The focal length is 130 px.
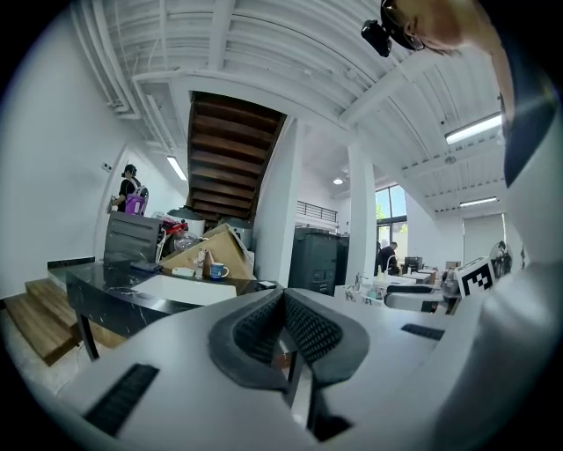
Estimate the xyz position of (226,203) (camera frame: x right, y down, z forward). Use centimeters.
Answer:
(-110.5, -42.6, 250.6)

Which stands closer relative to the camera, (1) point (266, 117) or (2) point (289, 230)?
(2) point (289, 230)

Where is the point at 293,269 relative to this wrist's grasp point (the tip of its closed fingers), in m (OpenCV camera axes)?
(0.111, 0.426, 1.272)

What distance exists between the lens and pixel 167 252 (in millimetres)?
847

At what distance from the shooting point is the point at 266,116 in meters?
1.485

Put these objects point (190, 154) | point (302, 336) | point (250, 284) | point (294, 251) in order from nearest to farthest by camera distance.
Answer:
1. point (302, 336)
2. point (250, 284)
3. point (294, 251)
4. point (190, 154)

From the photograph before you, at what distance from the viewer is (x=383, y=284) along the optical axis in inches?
45.76

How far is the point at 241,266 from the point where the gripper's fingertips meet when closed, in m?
0.784

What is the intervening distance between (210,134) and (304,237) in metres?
1.968

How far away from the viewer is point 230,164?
1.918 metres

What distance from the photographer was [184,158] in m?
2.511

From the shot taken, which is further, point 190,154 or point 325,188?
point 325,188

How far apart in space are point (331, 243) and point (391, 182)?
17.611 ft

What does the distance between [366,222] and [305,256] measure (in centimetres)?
76.7

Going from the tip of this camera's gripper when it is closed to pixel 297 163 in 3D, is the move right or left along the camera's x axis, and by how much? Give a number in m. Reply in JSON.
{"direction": "right", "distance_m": 0.155}

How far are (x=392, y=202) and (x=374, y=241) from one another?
490.8 cm

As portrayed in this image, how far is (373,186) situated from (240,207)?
7.631ft

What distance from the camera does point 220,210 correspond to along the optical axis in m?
2.614

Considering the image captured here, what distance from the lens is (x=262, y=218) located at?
2.209 m

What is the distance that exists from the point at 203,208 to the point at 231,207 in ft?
1.918

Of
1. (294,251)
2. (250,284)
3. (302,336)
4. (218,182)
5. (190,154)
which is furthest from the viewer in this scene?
(218,182)

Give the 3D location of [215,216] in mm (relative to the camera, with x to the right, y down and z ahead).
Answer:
(-1437, -196, 2665)

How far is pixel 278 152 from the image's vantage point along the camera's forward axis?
1994 millimetres

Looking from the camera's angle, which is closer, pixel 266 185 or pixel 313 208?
pixel 266 185

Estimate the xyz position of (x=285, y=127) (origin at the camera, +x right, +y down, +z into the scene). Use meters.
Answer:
(0.051, -1.576, 1.852)

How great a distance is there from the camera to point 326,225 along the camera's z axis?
206.74 inches

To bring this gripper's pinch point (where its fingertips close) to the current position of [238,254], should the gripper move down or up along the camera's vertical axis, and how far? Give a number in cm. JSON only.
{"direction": "down", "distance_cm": 13.0}
